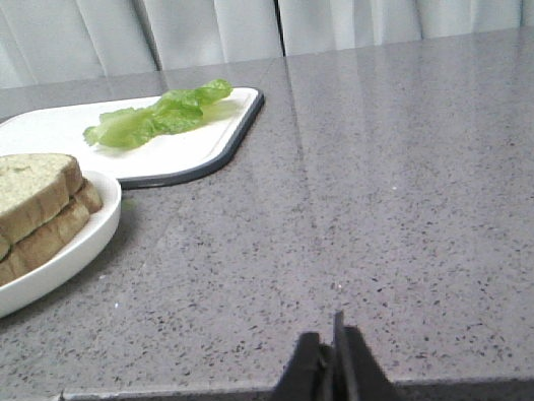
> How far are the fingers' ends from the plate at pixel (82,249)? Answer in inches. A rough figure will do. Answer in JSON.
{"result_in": 8}
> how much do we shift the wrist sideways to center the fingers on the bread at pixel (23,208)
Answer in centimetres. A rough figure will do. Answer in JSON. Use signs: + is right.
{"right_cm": -17}
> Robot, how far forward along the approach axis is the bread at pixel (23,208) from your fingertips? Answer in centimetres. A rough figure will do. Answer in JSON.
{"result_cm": 17}
